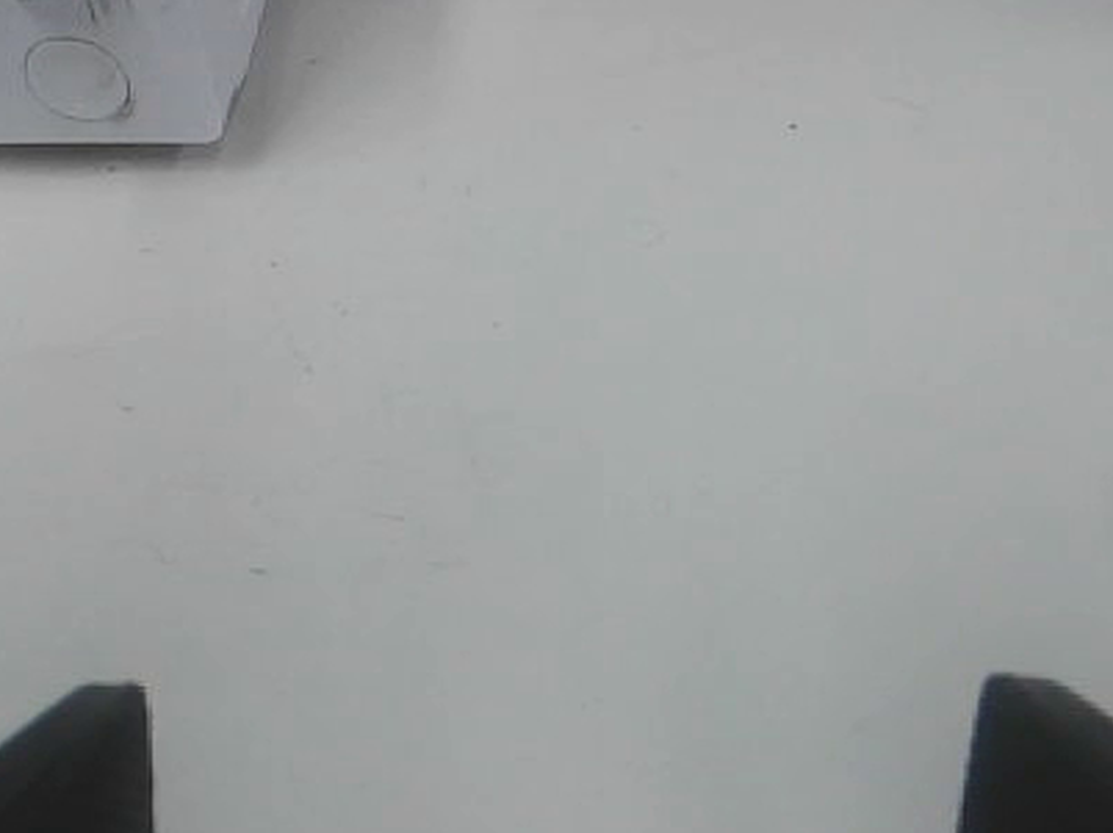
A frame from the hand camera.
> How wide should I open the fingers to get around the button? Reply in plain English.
The breadth of the button is about 0.036 m.
